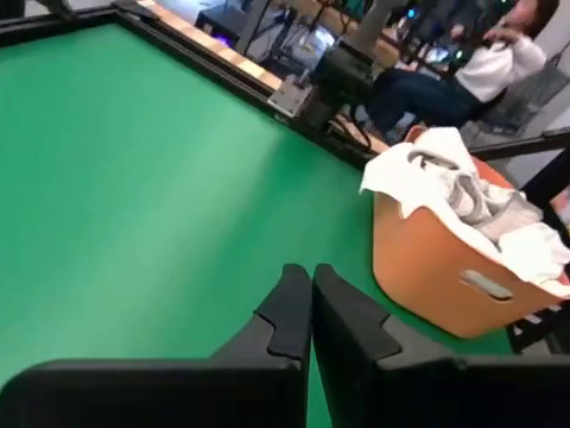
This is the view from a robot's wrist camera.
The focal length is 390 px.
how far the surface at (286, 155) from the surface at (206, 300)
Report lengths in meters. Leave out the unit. 0.296
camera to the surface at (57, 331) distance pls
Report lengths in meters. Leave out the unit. 0.246
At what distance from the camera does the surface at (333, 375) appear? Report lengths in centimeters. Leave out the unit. 8.1
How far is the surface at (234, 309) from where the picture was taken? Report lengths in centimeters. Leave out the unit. 32.8
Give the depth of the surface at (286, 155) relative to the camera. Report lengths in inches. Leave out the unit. 22.1
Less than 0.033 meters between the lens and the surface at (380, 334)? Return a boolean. False
